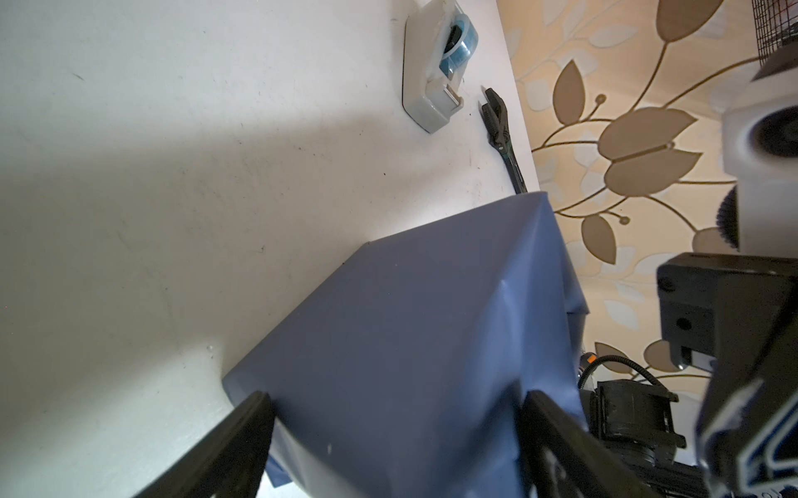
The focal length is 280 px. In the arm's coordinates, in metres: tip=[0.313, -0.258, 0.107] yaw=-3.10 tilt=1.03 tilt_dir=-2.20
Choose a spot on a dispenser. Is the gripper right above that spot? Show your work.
Dispenser: at (431, 73)
Spot straight below the gripper: (395, 409)
Offset right in the image ≈ 0.105 m
Offset up in the image ≈ 0.247 m
Image right, in the arm's axes = (cos(yaw), sin(yaw)) = (cos(-3.10), sin(-3.10)) = (-0.999, -0.042)
Image up, in the arm's axes = (-sin(yaw), cos(yaw)) = (0.042, -0.999)
Move = offset right × image right + offset up × image up = 0.105 × (-0.999, -0.042) + 0.247 × (0.042, -0.999) = (-0.095, -0.251) m
Goal = tip + move = (0.313, -0.258) + (-0.095, -0.251) = (0.218, -0.509) m
Length of the move = √((-0.095)² + (-0.251)²) = 0.268 m
Lined up (within 0.02 m)? 0.268 ≥ 0.02, so no
